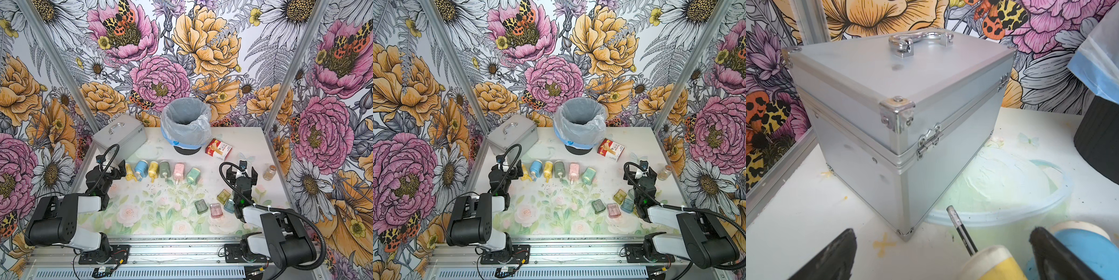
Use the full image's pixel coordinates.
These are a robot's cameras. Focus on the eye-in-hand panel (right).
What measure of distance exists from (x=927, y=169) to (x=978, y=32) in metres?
0.34

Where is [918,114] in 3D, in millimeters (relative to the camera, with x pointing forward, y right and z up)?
(124, -9, 17)

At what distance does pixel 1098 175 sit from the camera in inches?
11.66

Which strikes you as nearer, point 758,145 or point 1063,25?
point 758,145

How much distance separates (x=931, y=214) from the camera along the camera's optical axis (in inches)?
9.20

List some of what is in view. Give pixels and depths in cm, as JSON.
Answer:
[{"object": "yellow sharpener", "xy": [995, 277], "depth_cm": 11.1}, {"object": "pencil", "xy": [962, 232], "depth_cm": 15.0}]

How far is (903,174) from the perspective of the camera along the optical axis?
13.9cm

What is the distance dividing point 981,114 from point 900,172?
0.491 ft

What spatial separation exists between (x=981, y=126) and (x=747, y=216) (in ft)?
1.02

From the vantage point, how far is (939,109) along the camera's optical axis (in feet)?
0.48

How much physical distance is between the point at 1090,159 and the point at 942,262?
0.32m

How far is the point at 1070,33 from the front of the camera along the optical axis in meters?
0.36

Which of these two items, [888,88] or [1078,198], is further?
[1078,198]

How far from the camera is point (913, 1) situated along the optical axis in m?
0.35

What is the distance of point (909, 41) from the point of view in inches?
7.49

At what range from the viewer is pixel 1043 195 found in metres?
0.26

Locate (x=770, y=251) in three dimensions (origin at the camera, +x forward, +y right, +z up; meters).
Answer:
(0.201, -0.166, -0.107)
